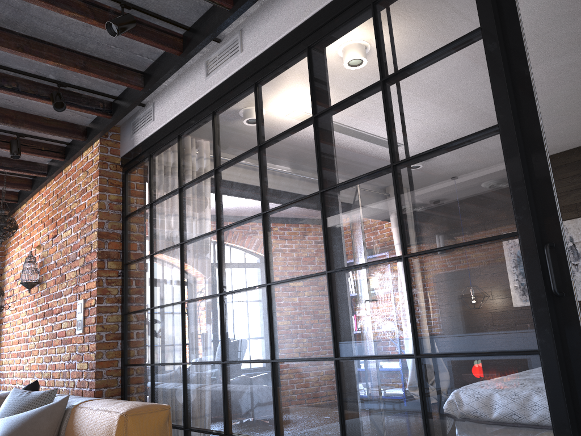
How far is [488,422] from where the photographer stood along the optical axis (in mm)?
1645

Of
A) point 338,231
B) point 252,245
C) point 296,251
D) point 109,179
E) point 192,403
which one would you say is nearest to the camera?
point 338,231

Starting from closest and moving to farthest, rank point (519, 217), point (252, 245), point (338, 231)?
point (519, 217) < point (338, 231) < point (252, 245)

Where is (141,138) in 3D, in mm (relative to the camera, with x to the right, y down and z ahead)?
(-1130, -630, 3818)

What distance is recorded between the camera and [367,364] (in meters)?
2.04

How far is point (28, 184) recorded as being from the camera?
5.19m

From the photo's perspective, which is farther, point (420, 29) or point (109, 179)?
point (109, 179)

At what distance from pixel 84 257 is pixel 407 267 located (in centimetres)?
292

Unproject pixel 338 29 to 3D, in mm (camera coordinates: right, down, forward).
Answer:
(226, -903, 2367)

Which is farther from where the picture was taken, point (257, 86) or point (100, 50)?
point (100, 50)

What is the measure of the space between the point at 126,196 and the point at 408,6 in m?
2.72

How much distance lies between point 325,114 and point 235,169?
2.43ft

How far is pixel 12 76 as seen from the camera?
10.8 feet

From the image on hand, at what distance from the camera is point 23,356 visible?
497 centimetres

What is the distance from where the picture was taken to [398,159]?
6.66ft

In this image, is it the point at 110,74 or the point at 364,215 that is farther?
the point at 110,74

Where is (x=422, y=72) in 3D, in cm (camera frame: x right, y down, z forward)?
(52, -58, 198)

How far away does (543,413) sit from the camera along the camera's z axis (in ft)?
5.00

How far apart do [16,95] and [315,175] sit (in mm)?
2227

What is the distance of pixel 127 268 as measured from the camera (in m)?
3.85

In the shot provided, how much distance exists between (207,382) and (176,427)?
1.42 feet

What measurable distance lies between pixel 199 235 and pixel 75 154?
1858mm

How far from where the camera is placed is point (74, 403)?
302cm
